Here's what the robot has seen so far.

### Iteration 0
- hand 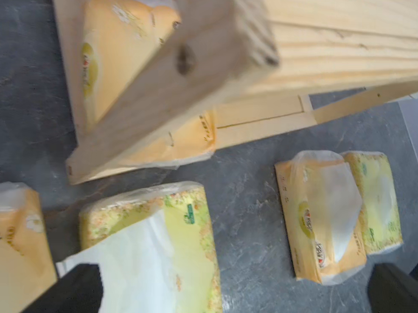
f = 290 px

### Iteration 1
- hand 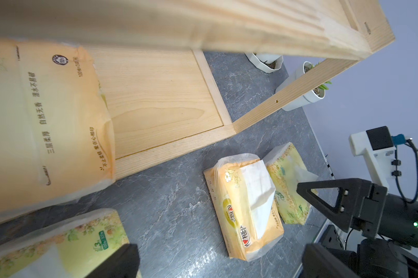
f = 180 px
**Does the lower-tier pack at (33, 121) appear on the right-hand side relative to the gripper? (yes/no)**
no

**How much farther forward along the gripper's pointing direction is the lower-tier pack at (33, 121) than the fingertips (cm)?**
6.9

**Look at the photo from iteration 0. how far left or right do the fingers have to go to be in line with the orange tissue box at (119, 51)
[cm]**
left 8.3

